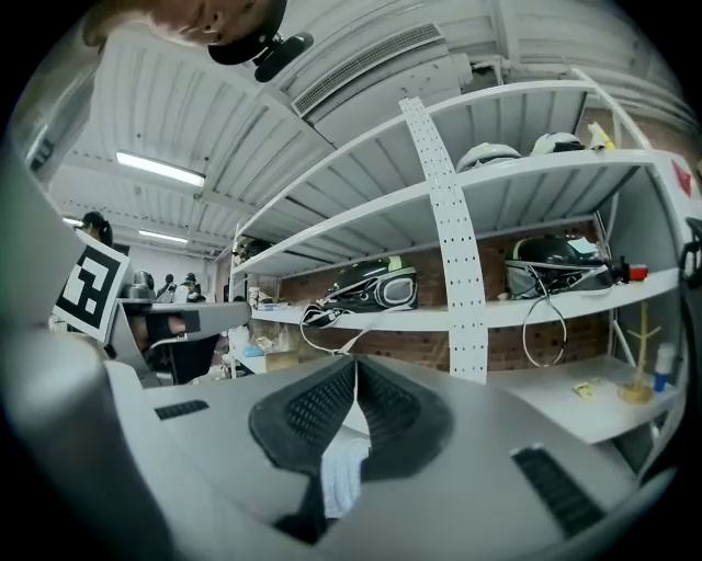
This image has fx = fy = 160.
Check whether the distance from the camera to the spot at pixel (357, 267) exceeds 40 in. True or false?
false
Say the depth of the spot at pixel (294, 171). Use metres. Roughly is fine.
2.02 m
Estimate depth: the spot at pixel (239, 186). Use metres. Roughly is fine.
2.12 m
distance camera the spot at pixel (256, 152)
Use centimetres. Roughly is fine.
158 cm
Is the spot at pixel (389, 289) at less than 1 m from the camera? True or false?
true
